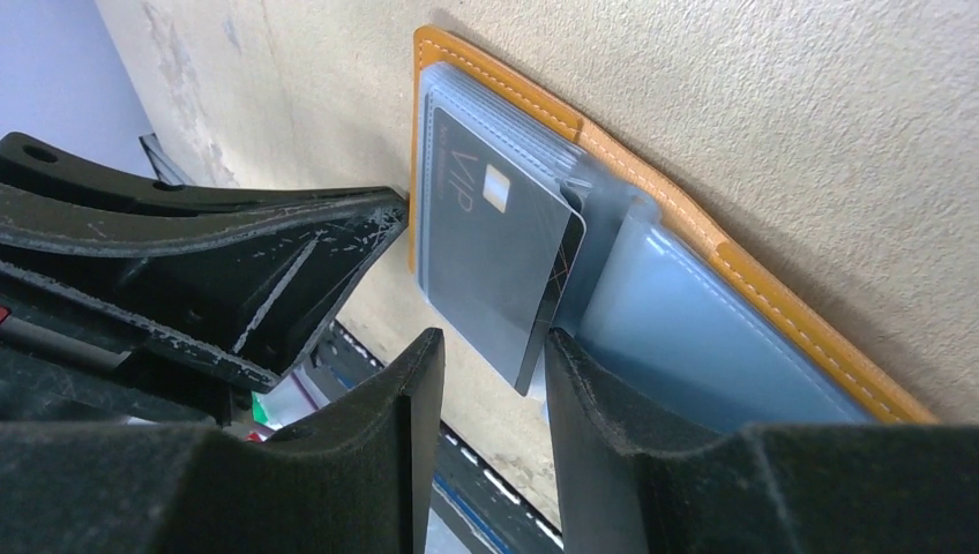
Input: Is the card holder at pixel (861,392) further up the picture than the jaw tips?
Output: no
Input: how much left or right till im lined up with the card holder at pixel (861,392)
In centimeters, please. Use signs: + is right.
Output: 6.8
